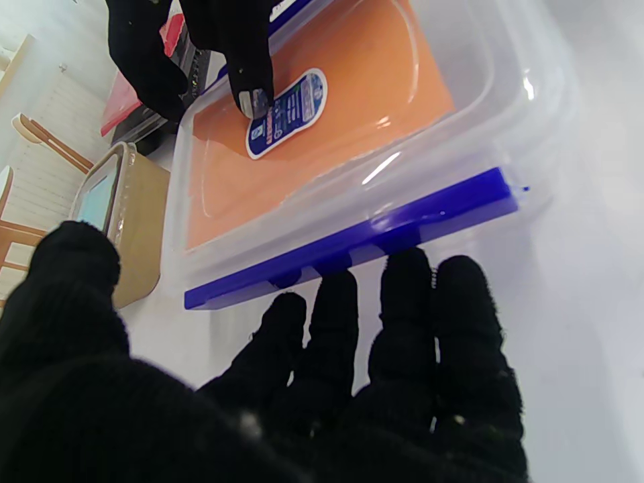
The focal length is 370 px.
The z-distance from the camera to the spot at pixel (620, 215) is 6.2 inches.
From where the picture was taken, the spot at pixel (575, 134) is about 7.0 inches away.
The distance separating the spot at pixel (637, 242) and the spot at pixel (642, 111) is roughly 2.3 inches.
The Euclidean distance from the spot at pixel (622, 453) to the spot at pixel (575, 134) measures 5.0 inches.
